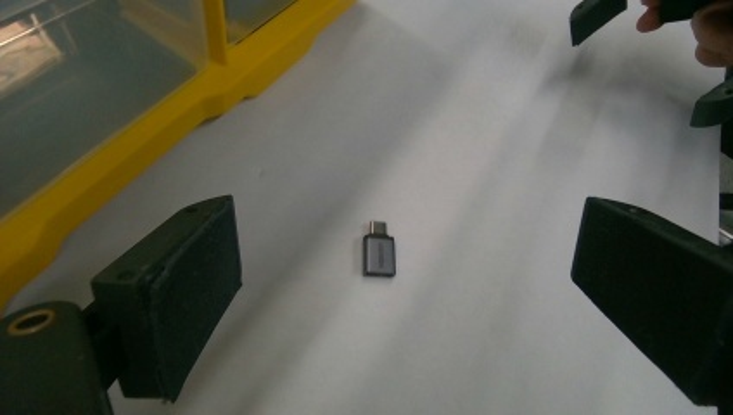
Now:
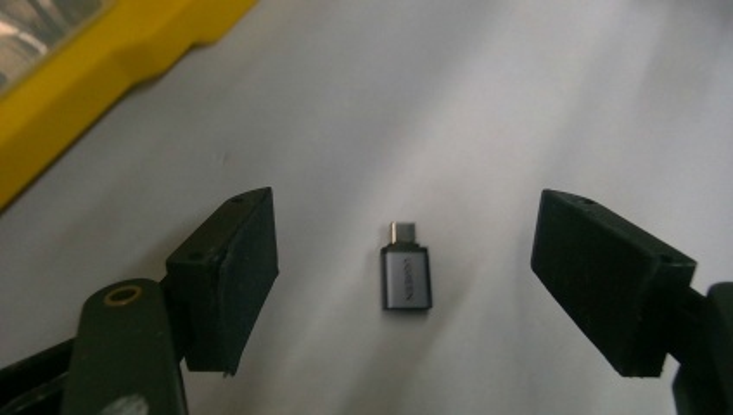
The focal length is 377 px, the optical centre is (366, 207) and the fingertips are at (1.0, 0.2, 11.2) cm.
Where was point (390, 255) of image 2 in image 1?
[369, 240]
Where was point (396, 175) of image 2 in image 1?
[375, 191]
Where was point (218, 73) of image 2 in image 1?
[258, 117]
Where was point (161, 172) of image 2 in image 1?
[216, 180]
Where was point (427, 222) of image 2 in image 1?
[395, 222]
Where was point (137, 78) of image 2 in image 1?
[207, 117]
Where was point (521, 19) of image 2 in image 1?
[464, 97]
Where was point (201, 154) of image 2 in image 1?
[243, 170]
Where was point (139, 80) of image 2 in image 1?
[207, 118]
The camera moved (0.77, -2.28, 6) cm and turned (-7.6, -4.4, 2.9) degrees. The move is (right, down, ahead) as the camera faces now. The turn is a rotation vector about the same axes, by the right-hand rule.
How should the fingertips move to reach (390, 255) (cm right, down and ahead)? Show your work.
Match in image 1: (369, 240)
Lens distortion: small
Corrected for the turn = (369, 240) rotated by (7.6, 4.4, -2.9) degrees = (398, 189)
Disparity in y = 189 - 255 = -66 px
Pixels from centre = 189 - 207 = -18 px
Depth = (focal length × move down - pixels from centre × move ahead) / disparity = (377 × (-2.28) - (-18) × 6) / (-66) = (-859.56 - (-108)) / (-66) = -751.56 / (-66) = 11.4 cm
Right of the camera = (x - centre x) × depth / focal length = (390 - 366) × 11.4 / 377 = 0.7 cm
Down from the camera = (y - centre y) × depth / focal length = (255 - 207) × 11.4 / 377 = 1.5 cm
From the fingertips = (right, down, depth) - fingertips = (0.7, 1.5, 11.4) - (1.0, 0.2, 11.2) = (-0.3, 1.3, 0.2) cm
Would closing now pinch that exact spot? maybe
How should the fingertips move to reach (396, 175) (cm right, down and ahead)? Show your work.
Match in image 1: (375, 191)
Lens distortion: small
Corrected for the turn = (375, 191) rotated by (7.6, 4.4, -2.9) degrees = (402, 139)
Disparity in y = 139 - 175 = -36 px
Pixels from centre = 139 - 207 = -68 px
Depth = (focal length × move down - pixels from centre × move ahead) / disparity = (377 × (-2.28) - (-68) × 6) / (-36) = (-859.56 - (-408)) / (-36) = -451.56 / (-36) = 12.5 cm
Right of the camera = (x - centre x) × depth / focal length = (396 - 366) × 12.5 / 377 = 1.0 cm
Down from the camera = (y - centre y) × depth / focal length = (175 - 207) × 12.5 / 377 = -1.1 cm
From the fingertips = (right, down, depth) - fingertips = (1.0, -1.1, 12.5) - (1.0, 0.2, 11.2) = (0.0, -1.3, 1.3) cm
Would closing now pinch that exact spot? no
